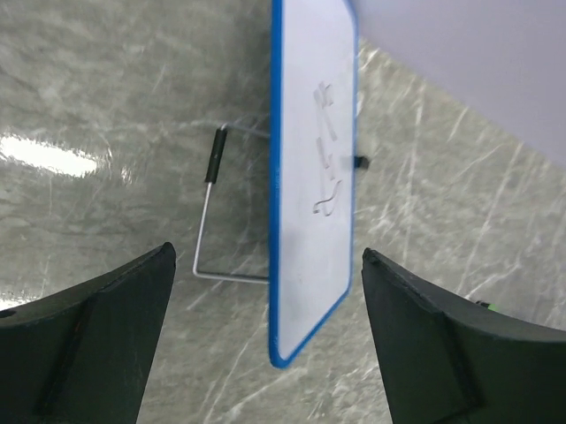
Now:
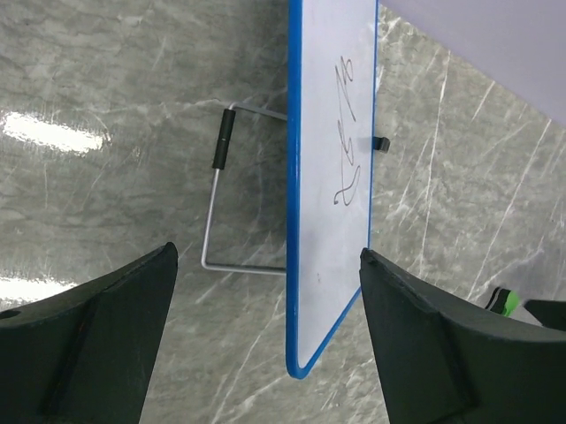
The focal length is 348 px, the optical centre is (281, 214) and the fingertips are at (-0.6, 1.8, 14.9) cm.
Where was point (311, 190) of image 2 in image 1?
[292, 198]
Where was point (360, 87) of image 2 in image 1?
[341, 110]
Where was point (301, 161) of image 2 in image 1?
[280, 169]
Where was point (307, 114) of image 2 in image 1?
[286, 130]
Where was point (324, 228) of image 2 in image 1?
[303, 232]
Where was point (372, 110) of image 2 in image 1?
[353, 132]
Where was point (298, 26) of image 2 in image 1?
[279, 51]
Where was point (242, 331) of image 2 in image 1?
[231, 338]
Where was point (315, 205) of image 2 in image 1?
[294, 210]
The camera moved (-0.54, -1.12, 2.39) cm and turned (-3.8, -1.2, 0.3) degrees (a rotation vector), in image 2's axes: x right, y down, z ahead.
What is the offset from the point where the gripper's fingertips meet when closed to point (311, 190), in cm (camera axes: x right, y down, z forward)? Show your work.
Same point in image 1: (292, 198)
Lens distortion: small
With the camera's turn undone = (292, 198) rotated by (3.8, 1.2, -0.3) degrees = (299, 175)
Disparity in y = 175 - 190 = -15 px
Pixels from centre = 175 - 214 = -39 px
Depth = (focal length × move down - pixels from centre × move ahead) / disparity = (348 × (-1.12) - (-39) × 2.39) / (-15) = (-389.76 - (-93.21)) / (-15) = -296.55 / (-15) = 19.8 cm
Right of the camera = (x - centre x) × depth / focal length = (311 - 281) × 19.8 / 348 = 1.7 cm
Down from the camera = (y - centre y) × depth / focal length = (190 - 214) × 19.8 / 348 = -1.4 cm
From the fingertips = (right, down, depth) - fingertips = (1.7, -1.4, 19.8) - (-0.6, 1.8, 14.9) = (2.3, -3.2, 4.9) cm
Would closing now pinch that exact spot? no
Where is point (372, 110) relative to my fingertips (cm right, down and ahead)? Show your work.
Same point in image 1: (353, 132)
Lens distortion: small, but the point shifts too little to triangulate reliably
Depth by eye ≈ 34.5 cm
Right of the camera = (x - centre x) × depth / focal length = (372 - 281) × 34.5 / 348 = 9.0 cm
Down from the camera = (y - centre y) × depth / focal length = (110 - 214) × 34.5 / 348 = -10.3 cm
From the fingertips = (right, down, depth) - fingertips = (9.0, -10.3, 34.5) - (-0.6, 1.8, 14.9) = (9.6, -12.1, 19.6) cm
Would closing now pinch that exact spot? no
